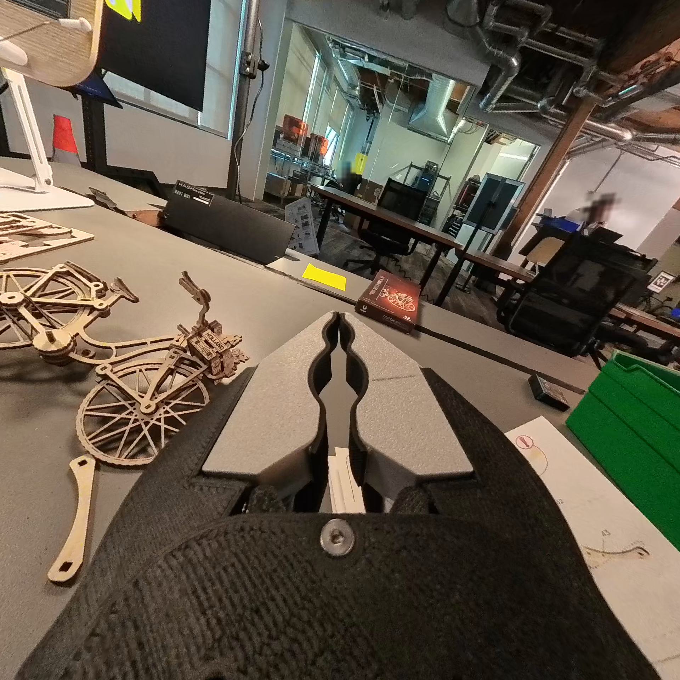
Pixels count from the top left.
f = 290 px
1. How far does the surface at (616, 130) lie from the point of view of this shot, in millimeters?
3834 millimeters
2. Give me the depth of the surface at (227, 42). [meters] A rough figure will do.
3.73 meters
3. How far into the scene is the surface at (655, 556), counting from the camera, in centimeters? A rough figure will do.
13 centimeters
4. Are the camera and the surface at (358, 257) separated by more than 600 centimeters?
no
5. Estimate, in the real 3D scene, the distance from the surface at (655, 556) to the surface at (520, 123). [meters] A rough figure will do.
6.42 meters
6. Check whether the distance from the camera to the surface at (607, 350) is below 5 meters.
yes
